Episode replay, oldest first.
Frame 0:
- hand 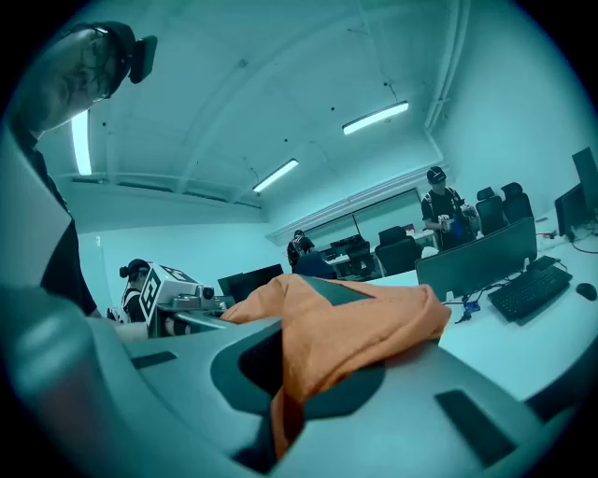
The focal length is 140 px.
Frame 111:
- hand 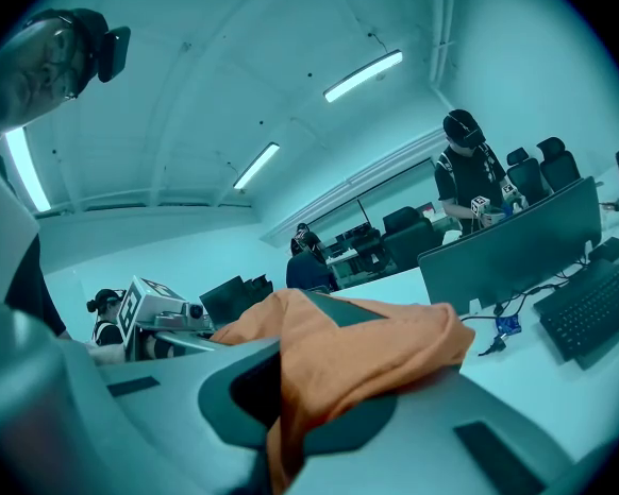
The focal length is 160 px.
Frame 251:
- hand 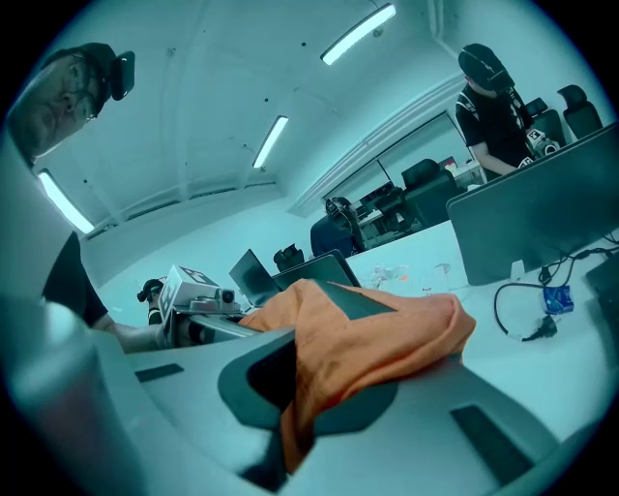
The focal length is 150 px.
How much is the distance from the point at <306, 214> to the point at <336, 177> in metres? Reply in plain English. I get 1.41 meters.
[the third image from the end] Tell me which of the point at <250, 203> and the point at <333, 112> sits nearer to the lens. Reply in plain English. The nearer one is the point at <333, 112>.
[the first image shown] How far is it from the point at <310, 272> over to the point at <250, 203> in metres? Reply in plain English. Best guess: 3.44 meters.
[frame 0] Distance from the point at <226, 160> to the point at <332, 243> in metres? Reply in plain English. Approximately 3.32 meters.
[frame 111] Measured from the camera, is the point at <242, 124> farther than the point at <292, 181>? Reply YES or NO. NO
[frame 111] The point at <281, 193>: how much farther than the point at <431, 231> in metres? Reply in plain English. By about 2.51 meters.
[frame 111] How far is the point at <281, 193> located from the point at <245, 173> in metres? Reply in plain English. My estimate is 1.36 meters.
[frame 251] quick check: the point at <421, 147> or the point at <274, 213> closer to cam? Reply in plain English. the point at <421, 147>
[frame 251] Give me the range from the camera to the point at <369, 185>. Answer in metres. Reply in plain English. Its depth is about 3.12 meters.
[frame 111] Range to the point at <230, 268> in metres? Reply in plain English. 3.04 meters, roughly.
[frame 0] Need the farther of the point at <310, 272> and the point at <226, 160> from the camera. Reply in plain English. That would be the point at <226, 160>.
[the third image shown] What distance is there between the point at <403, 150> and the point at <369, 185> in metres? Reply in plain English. The distance is about 1.06 meters.
